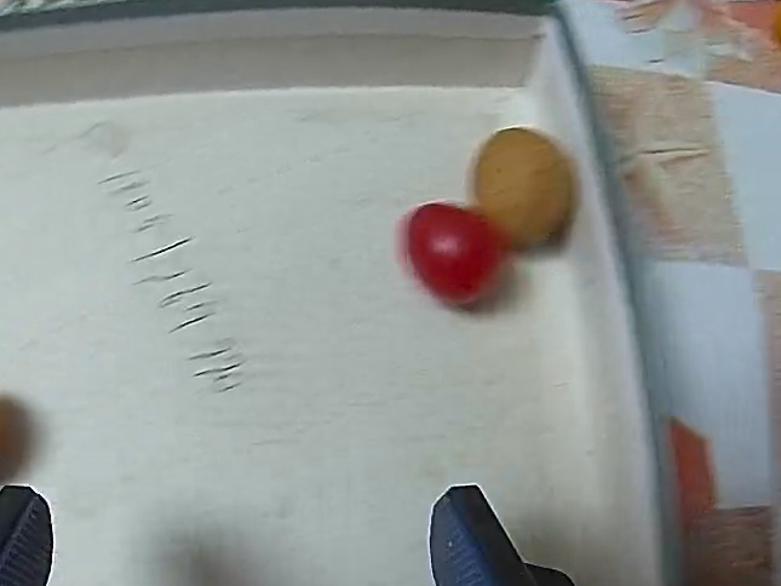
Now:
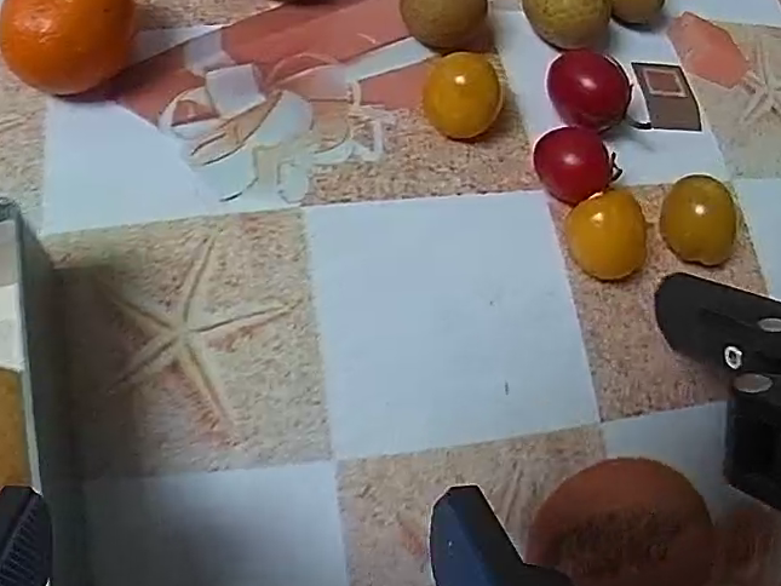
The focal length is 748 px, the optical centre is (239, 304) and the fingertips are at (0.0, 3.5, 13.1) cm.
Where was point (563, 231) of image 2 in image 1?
out of view
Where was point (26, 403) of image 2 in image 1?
[582, 160]
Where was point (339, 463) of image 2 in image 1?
[754, 271]
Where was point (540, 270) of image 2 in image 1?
out of view
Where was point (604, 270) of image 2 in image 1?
out of view
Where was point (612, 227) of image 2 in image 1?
out of view
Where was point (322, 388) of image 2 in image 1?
[737, 213]
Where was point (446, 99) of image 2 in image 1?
out of view
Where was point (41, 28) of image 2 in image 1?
out of view
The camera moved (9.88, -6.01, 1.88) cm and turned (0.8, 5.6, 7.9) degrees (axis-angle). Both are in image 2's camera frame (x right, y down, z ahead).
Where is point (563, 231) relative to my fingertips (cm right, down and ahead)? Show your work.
In image 1: out of view, so can't triangulate
Depth by eye ≈ 18.2 cm
Right of the camera ≈ 8.5 cm
Down from the camera ≈ -1.9 cm
Offset = (right, down, depth) − fingertips = (8.5, -1.9, 18.2) − (0.0, 3.5, 13.1) = (8.5, -5.4, 5.1) cm
Would closing now pinch that exact spot? no
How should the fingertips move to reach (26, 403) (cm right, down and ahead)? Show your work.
In image 1: (582, 160)
Lens distortion: too large to triangulate
Depth by eye ≈ 13.6 cm
Right of the camera ≈ -4.0 cm
Down from the camera ≈ 1.9 cm
Offset = (right, down, depth) − fingertips = (-4.0, 1.9, 13.6) − (0.0, 3.5, 13.1) = (-4.0, -1.6, 0.5) cm
Would closing now pinch that exact spot? maybe
